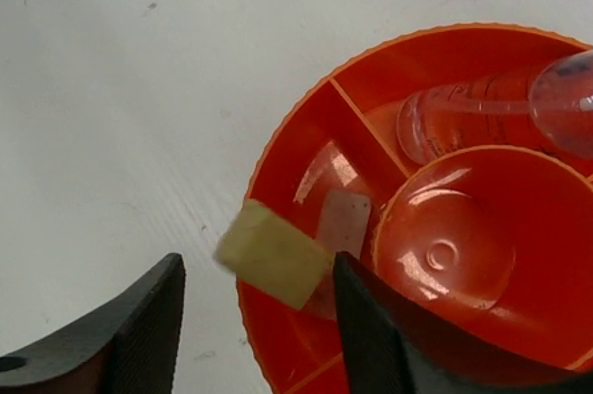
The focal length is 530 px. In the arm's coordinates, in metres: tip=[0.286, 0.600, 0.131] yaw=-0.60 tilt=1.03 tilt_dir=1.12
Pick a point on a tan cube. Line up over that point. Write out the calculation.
Tan cube: at (276, 254)
Spot straight below the gripper: (271, 253)
Offset right in the picture: about 0.001 m
Offset up in the picture: about -0.001 m
Picture right, in the arm's axes = (cos(yaw), sin(yaw)) = (cos(-0.60), sin(-0.60)) = (0.825, -0.565)
Picture up, in the arm's axes = (-sin(yaw), cos(yaw)) = (0.565, 0.825)
Move = offset right * picture right + offset up * picture up = 0.001 * (0.825, -0.565) + (-0.001) * (0.565, 0.825) = (0.000, -0.001) m
New position = tip + move = (0.286, 0.600) + (0.000, -0.001) = (0.286, 0.599) m
Distance to move = sqrt(0.000^2 + (-0.001)^2) = 0.001 m
Already lined up (within 0.02 m)? 0.001 < 0.02, so yes
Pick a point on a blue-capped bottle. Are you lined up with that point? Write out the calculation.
Blue-capped bottle: at (520, 108)
Spot straight below the gripper: (271, 253)
Offset right in the picture: about 0.076 m
Offset up in the picture: about 0.043 m
Picture right, in the arm's axes = (cos(yaw), sin(yaw)) = (cos(-0.60), sin(-0.60)) = (0.825, -0.565)
Picture up, in the arm's axes = (-sin(yaw), cos(yaw)) = (0.565, 0.825)
Move = offset right * picture right + offset up * picture up = 0.076 * (0.825, -0.565) + 0.043 * (0.565, 0.825) = (0.087, -0.007) m
New position = tip + move = (0.286, 0.600) + (0.087, -0.007) = (0.373, 0.593) m
Distance to move = sqrt(0.087^2 + (-0.007)^2) = 0.087 m
Lined up (within 0.02 m)? 0.087 >= 0.02, so no
